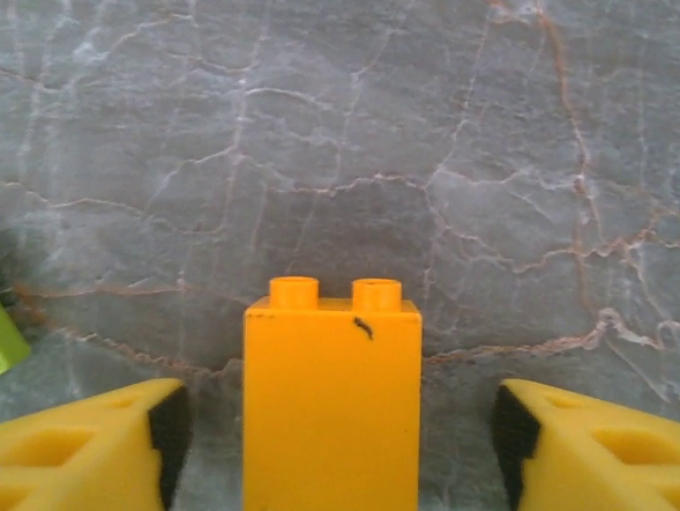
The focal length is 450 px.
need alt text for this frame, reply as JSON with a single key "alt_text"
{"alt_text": "Orange toy brick between yellow gripper fingers on a veined grey surface, with a bit of a green object at the left edge."}
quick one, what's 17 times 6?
it's 102
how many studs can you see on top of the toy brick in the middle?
two studs
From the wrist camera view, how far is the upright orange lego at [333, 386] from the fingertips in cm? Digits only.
1.6
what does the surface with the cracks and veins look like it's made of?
It looks like grey stone, possibly marble, with pale and rusty veins.
